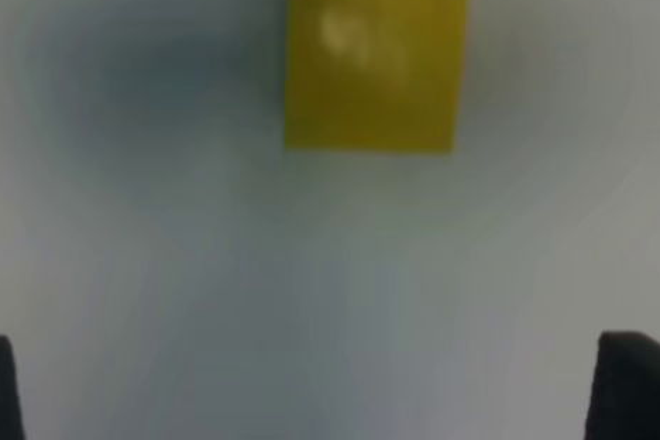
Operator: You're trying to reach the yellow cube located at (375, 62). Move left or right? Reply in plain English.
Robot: For alignment with the yellow cube located at (375, 62), the direction of travel is right.
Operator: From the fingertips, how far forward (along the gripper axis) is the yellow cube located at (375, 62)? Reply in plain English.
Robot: In the gripper's forward direction, the gap from the tips to the yellow cube located at (375, 62) measures 8.7 cm.
